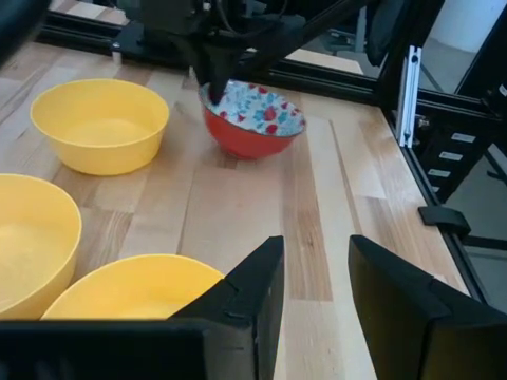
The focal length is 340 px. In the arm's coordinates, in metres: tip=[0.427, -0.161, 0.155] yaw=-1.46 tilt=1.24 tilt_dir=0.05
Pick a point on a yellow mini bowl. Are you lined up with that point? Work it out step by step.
Yellow mini bowl: pixel (142, 288)
Going straight down, the gripper lands: below the picture
Error right in the picture ≈ -0.086 m
Error up in the picture ≈ 0.066 m
Picture right, in the arm's axes = (cos(yaw), sin(yaw)) = (cos(-1.46), sin(-1.46)) = (0.111, -0.994)
Picture up, in the arm's axes = (-sin(yaw), cos(yaw)) = (0.994, 0.111)
Move = error right · picture right + error up · picture up = -0.086 · (0.111, -0.994) + 0.066 · (0.994, 0.111) = (0.056, 0.093) m
Target = tip + move = (0.427, -0.161) + (0.056, 0.093) = (0.483, -0.068) m
Distance to move = √(0.056² + 0.093²) = 0.109 m
Lined up (within 0.02 m)? 0.109 ≥ 0.02, so no
